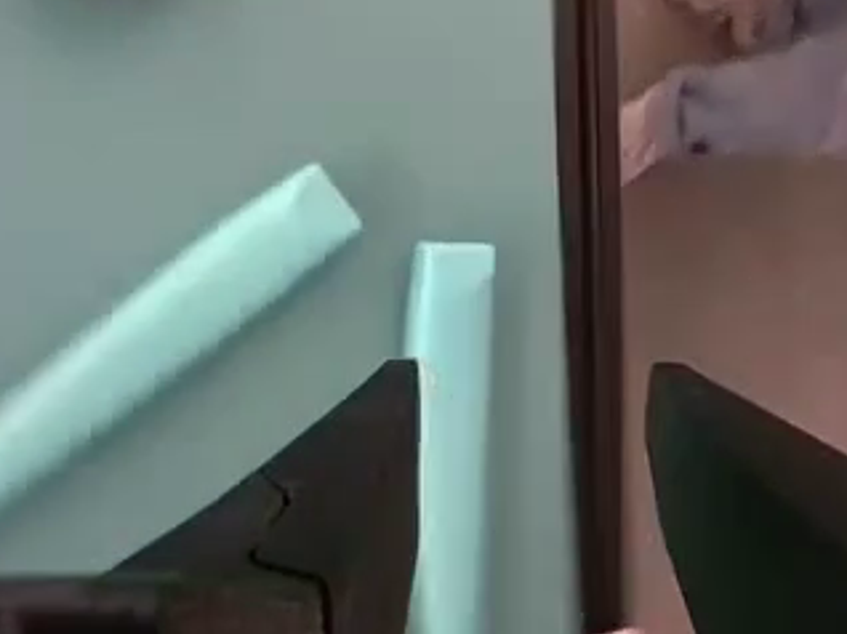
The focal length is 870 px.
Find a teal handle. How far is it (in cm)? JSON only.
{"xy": [243, 265], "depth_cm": 17.9}
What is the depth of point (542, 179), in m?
0.22
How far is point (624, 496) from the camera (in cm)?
22.2
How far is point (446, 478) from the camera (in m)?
0.20
